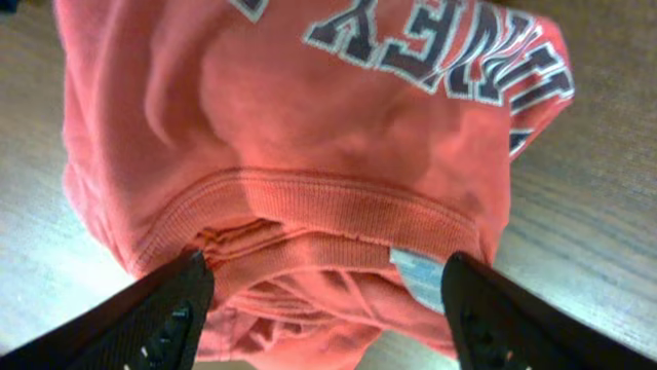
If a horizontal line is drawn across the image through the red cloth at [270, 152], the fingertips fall below it.
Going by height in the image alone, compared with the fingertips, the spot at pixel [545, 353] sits lower.
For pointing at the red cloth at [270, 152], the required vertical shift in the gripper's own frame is up.
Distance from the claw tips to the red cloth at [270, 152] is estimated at 0.06 m.
